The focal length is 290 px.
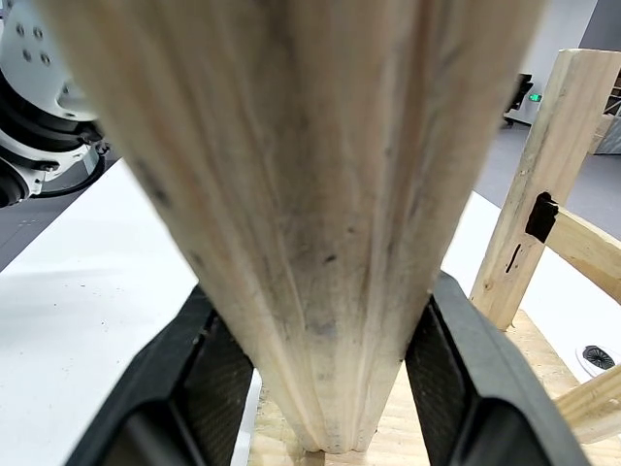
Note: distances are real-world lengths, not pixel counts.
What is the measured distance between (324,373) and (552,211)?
0.640ft

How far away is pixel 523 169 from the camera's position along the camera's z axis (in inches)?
7.85

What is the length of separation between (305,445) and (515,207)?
0.202 meters

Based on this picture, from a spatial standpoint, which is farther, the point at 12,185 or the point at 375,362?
the point at 12,185

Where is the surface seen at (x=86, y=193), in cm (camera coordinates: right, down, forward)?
(-36.0, -8.2, 44.9)

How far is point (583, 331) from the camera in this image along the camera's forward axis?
291 millimetres

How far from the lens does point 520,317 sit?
29.9 cm

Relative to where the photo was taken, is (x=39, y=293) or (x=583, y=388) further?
(x=39, y=293)

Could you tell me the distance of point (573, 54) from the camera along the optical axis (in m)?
0.153

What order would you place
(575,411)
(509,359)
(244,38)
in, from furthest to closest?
(575,411), (509,359), (244,38)

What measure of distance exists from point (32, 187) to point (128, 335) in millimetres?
138

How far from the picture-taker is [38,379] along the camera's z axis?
0.213m

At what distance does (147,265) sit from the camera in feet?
1.059

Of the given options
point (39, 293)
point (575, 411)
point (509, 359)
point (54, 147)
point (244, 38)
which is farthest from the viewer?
point (39, 293)

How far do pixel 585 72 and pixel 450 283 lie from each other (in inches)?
6.84

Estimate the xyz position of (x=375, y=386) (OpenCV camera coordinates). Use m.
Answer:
(0.015, 0.041, 0.086)

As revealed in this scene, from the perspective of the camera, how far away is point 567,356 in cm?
26.6

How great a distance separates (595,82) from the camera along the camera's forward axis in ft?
0.514

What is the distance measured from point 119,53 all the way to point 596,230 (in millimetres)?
224

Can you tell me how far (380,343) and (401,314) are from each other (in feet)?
0.033

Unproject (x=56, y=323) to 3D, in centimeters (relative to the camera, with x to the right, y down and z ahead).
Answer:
(-22.9, 6.5, 25.2)

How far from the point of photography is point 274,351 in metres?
0.068
